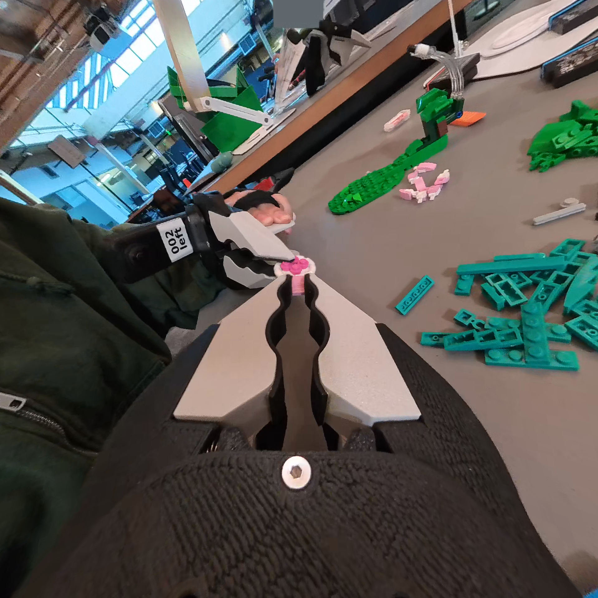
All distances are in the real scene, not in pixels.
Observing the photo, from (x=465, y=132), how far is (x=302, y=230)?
20.9 cm

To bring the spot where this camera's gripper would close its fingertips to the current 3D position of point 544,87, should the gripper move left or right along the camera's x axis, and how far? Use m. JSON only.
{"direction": "right", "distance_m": 0.242}

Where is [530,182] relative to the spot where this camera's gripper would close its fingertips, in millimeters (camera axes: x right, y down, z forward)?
(171, -72, 32)

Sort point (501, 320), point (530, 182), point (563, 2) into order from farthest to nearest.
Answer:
point (563, 2), point (530, 182), point (501, 320)

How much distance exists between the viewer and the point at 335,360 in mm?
80

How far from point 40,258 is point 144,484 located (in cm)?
35.2

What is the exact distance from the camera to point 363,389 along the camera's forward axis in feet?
0.234

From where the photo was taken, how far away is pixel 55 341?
8.69 inches

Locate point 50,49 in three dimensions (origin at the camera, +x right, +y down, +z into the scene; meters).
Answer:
(-4.099, -4.115, 4.141)

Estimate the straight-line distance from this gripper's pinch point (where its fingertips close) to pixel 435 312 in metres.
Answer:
0.091

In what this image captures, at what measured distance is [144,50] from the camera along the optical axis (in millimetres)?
4897

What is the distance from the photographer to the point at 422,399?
0.068 m

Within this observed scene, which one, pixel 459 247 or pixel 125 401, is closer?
pixel 459 247

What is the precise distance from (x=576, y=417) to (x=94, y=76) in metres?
7.672

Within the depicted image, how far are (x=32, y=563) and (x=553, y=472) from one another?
10.93 inches

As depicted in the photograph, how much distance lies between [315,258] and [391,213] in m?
0.091

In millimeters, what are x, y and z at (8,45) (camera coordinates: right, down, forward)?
(-4229, -3689, 3657)

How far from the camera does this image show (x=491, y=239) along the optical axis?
17.3cm

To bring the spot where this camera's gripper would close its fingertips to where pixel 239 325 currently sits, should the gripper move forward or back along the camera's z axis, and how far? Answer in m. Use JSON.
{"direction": "back", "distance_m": 0.058}

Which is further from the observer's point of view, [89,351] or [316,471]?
[89,351]

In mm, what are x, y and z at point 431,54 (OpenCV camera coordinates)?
(118, -219, 224)

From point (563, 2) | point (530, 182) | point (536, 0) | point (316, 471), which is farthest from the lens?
point (536, 0)

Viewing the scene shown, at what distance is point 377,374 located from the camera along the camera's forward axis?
75mm

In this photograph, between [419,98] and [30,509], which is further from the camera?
[419,98]

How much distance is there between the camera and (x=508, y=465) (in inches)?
4.02

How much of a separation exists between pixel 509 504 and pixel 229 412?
6.2 cm

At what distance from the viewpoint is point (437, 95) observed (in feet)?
0.867
